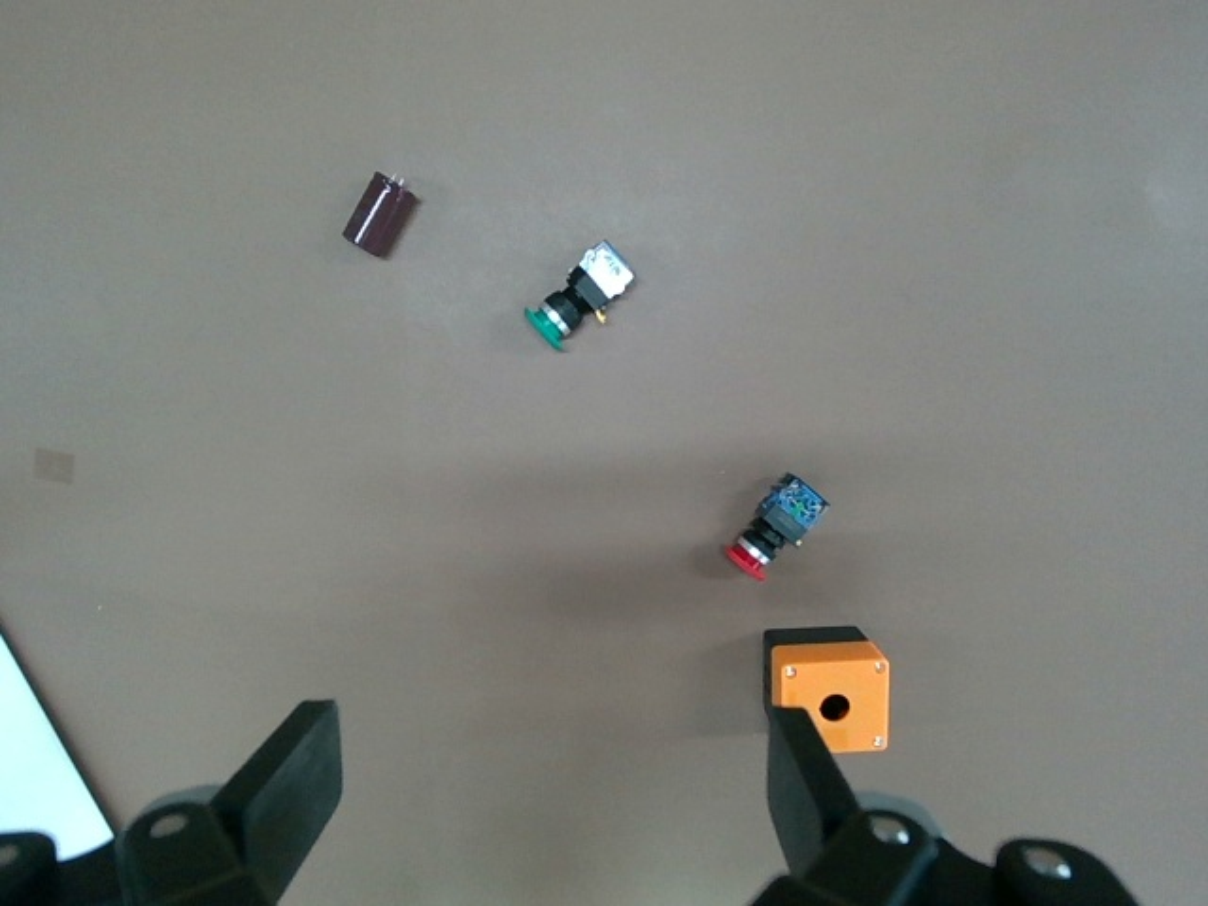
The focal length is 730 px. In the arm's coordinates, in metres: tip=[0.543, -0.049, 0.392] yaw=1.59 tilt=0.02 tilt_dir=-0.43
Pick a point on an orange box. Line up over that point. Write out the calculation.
Orange box: at (829, 689)
Spot straight below the gripper: (593, 466)
Error right in the image ≈ 0.167 m
Error up in the image ≈ -0.154 m
Image right, in the arm's axes = (cos(yaw), sin(yaw)) = (cos(1.59), sin(1.59)) = (-0.019, 1.000)
Image up, in the arm's axes = (-sin(yaw), cos(yaw)) = (-1.000, -0.019)
Move = error right × image right + error up × image up = 0.167 × (-0.019, 1.000) + (-0.154) × (-1.000, -0.019) = (0.151, 0.170) m
Target = tip + move = (0.543, -0.049) + (0.151, 0.170) = (0.694, 0.121) m
Distance to move = √(0.151² + 0.170²) = 0.227 m
Lined up before the move (within 0.02 m)? 0.227 ≥ 0.02, so no
